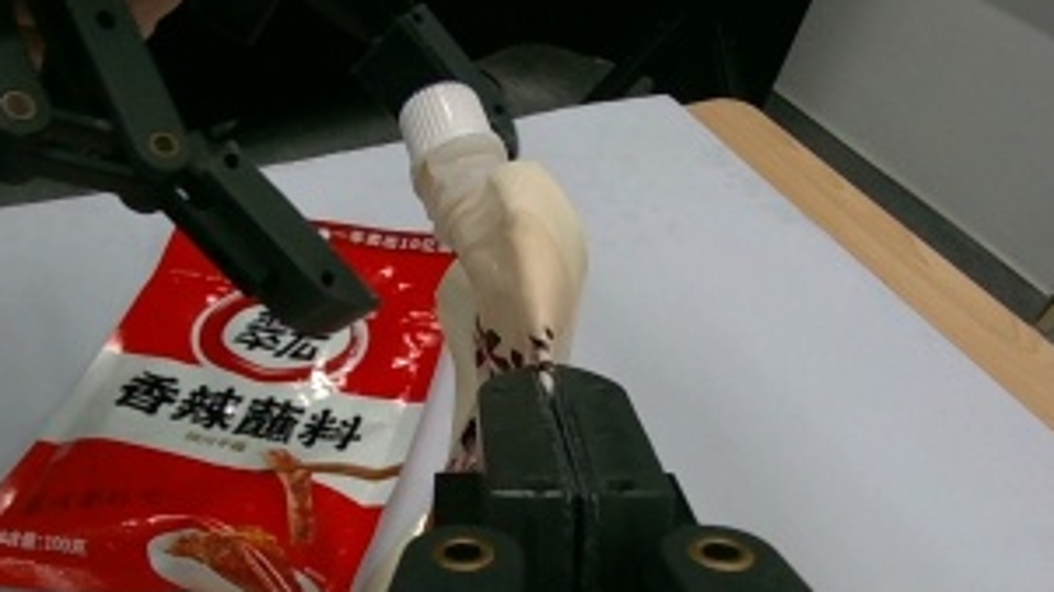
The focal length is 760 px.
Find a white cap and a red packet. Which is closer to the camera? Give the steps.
White cap: pixel (439, 113), depth ≈ 17.2 cm
Red packet: pixel (204, 478), depth ≈ 29.8 cm
Comparison: 17.2 < 29.8
Answer: white cap
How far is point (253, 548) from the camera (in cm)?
27.7
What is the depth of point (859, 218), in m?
0.52
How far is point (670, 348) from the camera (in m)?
0.40
